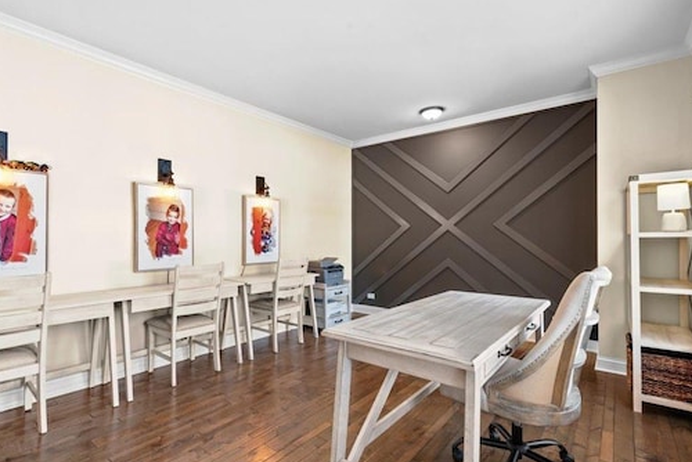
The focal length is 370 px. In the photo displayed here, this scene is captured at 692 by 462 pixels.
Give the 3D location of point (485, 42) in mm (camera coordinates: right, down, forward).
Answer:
(1062, -1460, 2956)

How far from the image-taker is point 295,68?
3310 millimetres

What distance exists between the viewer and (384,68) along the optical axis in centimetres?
336

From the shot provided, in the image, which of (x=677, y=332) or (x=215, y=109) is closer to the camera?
(x=677, y=332)

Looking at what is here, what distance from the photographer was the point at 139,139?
319 centimetres

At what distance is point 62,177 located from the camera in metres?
2.71

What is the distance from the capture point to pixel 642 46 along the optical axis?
10.1 feet

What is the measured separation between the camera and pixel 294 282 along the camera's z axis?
13.0 feet

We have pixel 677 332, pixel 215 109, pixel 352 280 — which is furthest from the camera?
pixel 352 280

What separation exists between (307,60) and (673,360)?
3435 millimetres

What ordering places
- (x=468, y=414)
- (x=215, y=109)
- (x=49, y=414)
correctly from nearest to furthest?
(x=468, y=414), (x=49, y=414), (x=215, y=109)

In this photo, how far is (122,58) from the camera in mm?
3020

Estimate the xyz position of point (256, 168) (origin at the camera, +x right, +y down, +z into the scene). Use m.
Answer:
(-1.06, -0.73, 4.28)

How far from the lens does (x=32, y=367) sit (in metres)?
2.07

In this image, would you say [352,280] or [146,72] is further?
[352,280]

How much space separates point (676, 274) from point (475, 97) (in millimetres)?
2369

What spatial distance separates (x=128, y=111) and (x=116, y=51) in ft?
1.52

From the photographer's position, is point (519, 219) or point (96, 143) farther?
point (519, 219)

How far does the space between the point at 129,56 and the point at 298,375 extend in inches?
120

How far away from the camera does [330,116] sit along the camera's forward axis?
4623 millimetres

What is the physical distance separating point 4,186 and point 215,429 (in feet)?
7.14

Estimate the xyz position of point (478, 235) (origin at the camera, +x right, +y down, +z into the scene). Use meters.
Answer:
(1.60, 0.06, 4.67)

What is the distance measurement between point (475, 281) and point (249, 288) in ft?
9.04
